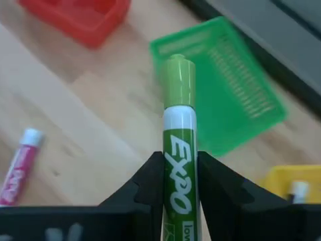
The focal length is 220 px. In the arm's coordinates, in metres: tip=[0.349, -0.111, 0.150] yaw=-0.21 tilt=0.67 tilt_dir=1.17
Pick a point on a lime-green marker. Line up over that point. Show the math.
Lime-green marker: at (179, 161)
Going straight down, the gripper lands at: (180, 158)
Gap right in the picture ≈ -0.003 m
Gap up in the picture ≈ -0.003 m
Picture right, in the arm's axes = (cos(yaw), sin(yaw)) = (cos(-0.21), sin(-0.21)) = (0.978, -0.208)
Picture up, in the arm's axes = (-sin(yaw), cos(yaw)) = (0.208, 0.978)
Move = gap right · picture right + gap up · picture up = -0.003 · (0.978, -0.208) + (-0.003) · (0.208, 0.978) = (-0.004, -0.002) m
Goal = tip + move = (0.349, -0.111) + (-0.004, -0.002) = (0.345, -0.113) m
Length of the move = √((-0.004)² + (-0.002)²) = 0.004 m
Already lined up (within 0.02 m)? 0.004 < 0.02, so yes
